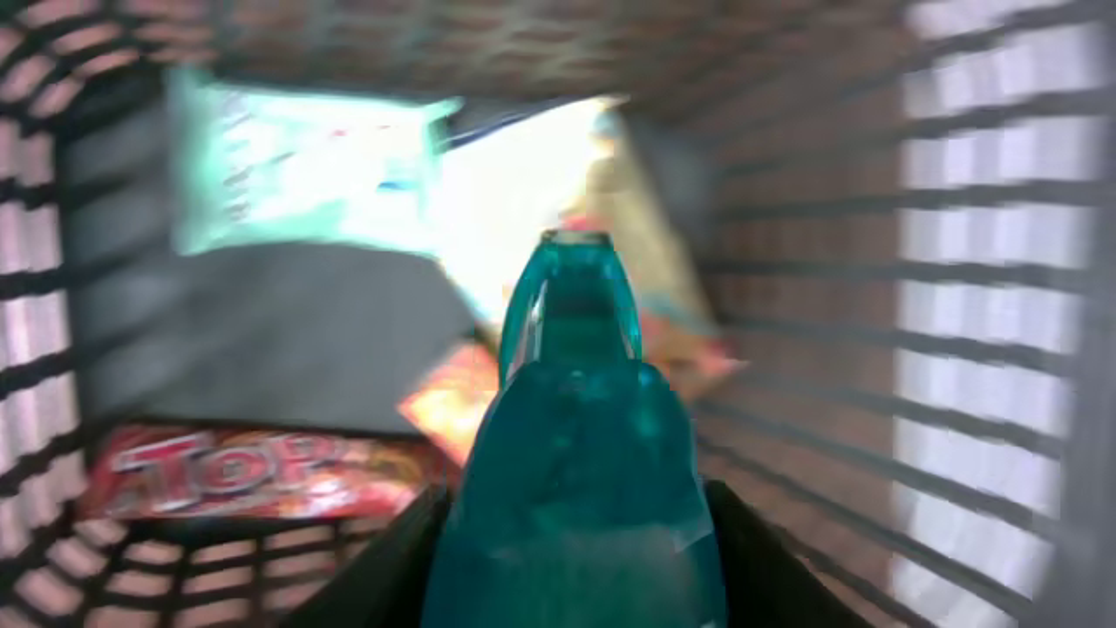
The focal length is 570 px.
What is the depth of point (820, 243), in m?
0.328
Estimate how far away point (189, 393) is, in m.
0.283
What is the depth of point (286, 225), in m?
0.276
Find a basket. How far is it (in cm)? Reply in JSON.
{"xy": [890, 124], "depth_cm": 28.3}
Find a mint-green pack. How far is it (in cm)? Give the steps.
Pixel: (304, 166)
Endpoints: (313, 95), (313, 241)
Span in the image = 241 - 95 = 146 px
Real span ≈ 7.1 cm
Depth = focal length · real span / span in the image = 570 · 7.1 / 146 = 27.7 cm
